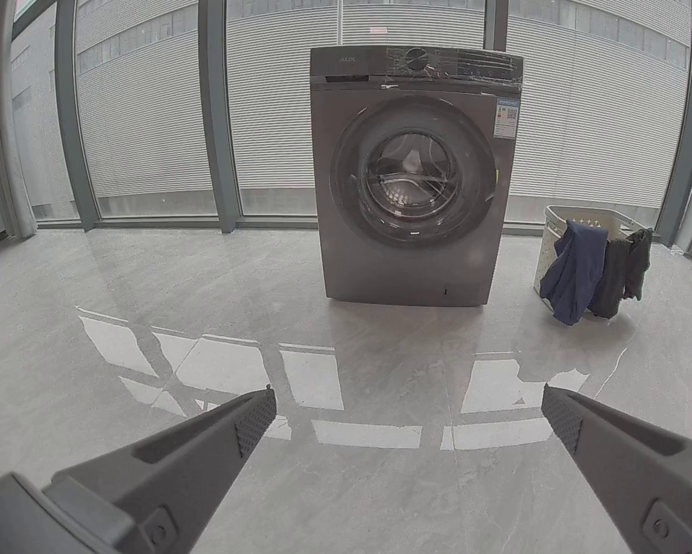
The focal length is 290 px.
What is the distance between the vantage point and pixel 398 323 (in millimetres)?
950

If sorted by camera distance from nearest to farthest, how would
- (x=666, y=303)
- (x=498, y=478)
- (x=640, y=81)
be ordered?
(x=498, y=478) → (x=666, y=303) → (x=640, y=81)

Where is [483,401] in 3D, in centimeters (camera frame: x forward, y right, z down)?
(65.5, 33.6, 32.6)

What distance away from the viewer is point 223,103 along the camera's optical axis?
142.6 cm

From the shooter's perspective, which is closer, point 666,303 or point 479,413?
point 479,413

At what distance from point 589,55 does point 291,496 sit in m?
2.174

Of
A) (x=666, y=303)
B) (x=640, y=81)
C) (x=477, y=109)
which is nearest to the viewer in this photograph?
(x=477, y=109)

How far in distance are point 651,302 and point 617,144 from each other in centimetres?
100.7

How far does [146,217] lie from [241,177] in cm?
88.1

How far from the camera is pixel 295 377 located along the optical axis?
31.25 inches

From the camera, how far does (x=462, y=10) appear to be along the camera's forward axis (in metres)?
0.960

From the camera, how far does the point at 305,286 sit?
117.9 cm

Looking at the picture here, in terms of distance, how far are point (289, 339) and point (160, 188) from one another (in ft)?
5.267

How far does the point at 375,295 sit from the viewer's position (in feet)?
3.334

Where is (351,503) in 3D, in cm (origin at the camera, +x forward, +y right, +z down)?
(50.1, -0.7, 45.1)

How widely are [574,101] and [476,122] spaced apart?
43.65 inches

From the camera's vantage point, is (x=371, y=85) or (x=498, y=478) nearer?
(x=498, y=478)

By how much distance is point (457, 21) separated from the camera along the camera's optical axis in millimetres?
998

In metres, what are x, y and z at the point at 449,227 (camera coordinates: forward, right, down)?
(0.817, 0.305, -0.147)

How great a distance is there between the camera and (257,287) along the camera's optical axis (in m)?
1.194

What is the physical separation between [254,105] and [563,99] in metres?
1.717

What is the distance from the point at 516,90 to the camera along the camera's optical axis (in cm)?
57.2

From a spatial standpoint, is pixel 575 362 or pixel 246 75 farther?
pixel 246 75
